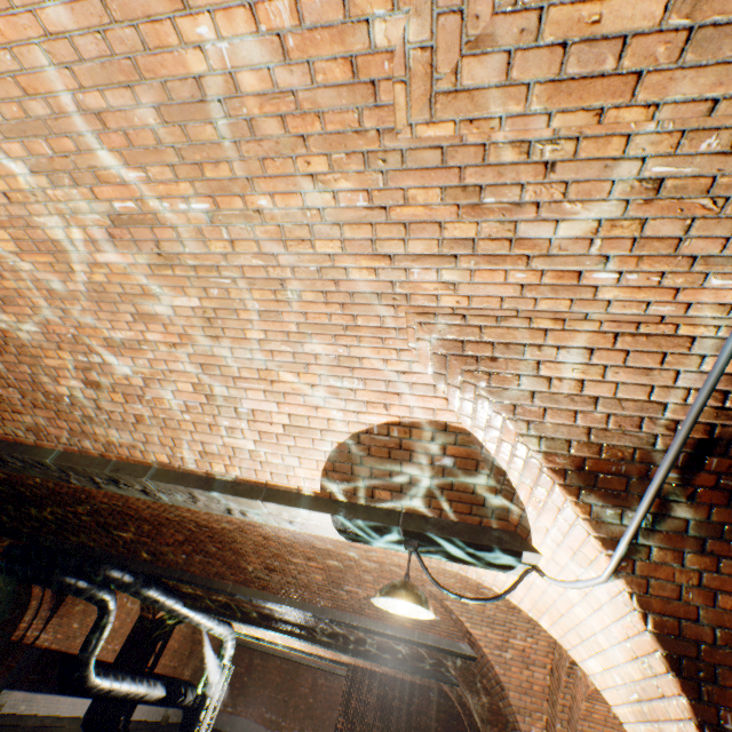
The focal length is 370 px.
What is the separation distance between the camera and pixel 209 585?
749cm

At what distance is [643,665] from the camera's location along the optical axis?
7.06ft

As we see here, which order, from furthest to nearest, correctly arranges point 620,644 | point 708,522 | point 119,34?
point 620,644
point 708,522
point 119,34

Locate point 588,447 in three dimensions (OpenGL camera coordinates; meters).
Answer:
(1.24, -0.46, -2.04)

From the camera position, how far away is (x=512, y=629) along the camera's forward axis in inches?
213

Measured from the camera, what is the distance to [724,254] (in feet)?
4.74

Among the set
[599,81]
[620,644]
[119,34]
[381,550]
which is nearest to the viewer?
[599,81]

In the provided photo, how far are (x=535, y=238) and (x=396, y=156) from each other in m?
0.68

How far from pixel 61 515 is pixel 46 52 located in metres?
9.34

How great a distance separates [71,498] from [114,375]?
570 centimetres

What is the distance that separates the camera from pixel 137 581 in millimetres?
10133

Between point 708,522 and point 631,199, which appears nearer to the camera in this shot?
point 631,199

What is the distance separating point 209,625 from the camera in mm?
13508

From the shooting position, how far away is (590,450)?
2039 millimetres

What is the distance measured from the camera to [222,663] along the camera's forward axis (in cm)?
1461

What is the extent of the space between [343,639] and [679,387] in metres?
11.7

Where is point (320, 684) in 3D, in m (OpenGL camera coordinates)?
(-2.66, -18.73, -21.52)

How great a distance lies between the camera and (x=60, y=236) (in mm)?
2195

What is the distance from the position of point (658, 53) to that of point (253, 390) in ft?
8.54

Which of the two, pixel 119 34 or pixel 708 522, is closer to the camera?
pixel 119 34

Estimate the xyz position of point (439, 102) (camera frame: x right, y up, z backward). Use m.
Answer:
(0.26, 0.92, -1.27)

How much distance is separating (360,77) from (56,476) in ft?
16.9

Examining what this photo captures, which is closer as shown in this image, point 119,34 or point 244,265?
point 119,34
